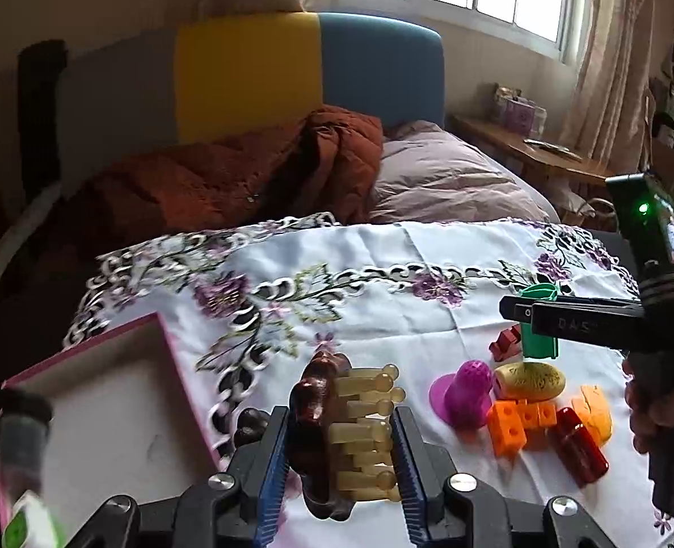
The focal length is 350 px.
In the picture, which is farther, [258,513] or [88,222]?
[88,222]

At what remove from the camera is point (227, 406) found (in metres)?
0.247

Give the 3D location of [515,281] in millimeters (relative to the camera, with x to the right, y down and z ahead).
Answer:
(228, 4, 405)

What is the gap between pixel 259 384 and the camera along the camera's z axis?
0.848 feet

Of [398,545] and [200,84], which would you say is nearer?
[398,545]

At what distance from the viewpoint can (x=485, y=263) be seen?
1.406ft

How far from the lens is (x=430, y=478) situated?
0.227 ft

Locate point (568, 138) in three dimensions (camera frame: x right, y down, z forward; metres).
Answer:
(1.060, -0.672, 1.280)

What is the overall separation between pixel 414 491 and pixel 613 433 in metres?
0.306

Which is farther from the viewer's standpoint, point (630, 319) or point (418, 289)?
point (418, 289)

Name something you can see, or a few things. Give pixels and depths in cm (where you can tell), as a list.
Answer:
- small red block [506, 341]: 29.0 cm
- pink-rimmed box [167, 347]: 25.7 cm
- magenta cone [465, 401]: 24.3 cm
- dark-capped tube [22, 438]
- red cylinder [578, 446]: 20.6 cm

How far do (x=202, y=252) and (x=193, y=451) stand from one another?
0.252 meters

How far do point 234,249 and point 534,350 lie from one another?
0.343 metres

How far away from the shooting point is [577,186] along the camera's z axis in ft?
3.257

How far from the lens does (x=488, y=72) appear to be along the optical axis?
45.95 inches

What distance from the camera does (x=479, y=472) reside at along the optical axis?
20.9 cm

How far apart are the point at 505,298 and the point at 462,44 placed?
1.295 metres

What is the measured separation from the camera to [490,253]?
44.9 cm
